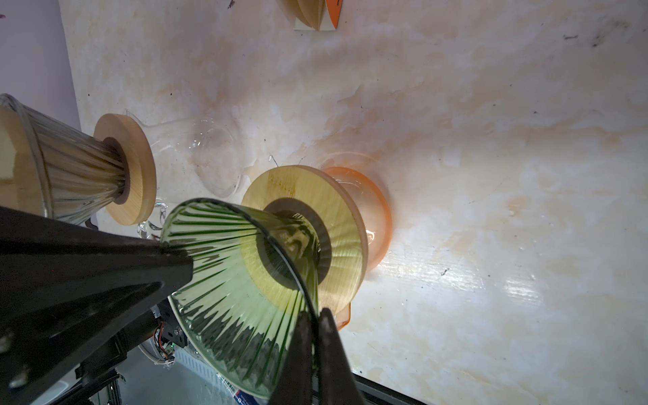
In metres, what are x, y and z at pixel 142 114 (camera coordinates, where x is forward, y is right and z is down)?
(0.405, -0.308, -0.129)

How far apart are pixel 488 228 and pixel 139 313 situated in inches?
9.39

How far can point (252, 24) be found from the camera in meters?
0.26

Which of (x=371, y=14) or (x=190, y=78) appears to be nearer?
(x=371, y=14)

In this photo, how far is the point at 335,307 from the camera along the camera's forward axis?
0.14 metres

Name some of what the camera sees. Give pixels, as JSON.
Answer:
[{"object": "clear glass dripper", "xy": [70, 176]}]

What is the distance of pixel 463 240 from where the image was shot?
0.623 ft

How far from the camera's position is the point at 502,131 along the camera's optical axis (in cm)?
16.8

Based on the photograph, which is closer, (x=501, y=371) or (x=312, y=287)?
(x=312, y=287)

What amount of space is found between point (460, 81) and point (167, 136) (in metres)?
0.41

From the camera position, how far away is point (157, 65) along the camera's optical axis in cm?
36.3

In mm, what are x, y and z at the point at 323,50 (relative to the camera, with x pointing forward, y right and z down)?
(226, 9, -132)

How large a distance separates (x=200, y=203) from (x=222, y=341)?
7.7 cm

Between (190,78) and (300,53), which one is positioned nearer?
(300,53)

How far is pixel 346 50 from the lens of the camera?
0.22 m

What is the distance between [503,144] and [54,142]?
0.32 metres

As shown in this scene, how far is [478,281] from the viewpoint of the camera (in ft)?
0.62

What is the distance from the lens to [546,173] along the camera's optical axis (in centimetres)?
16.0
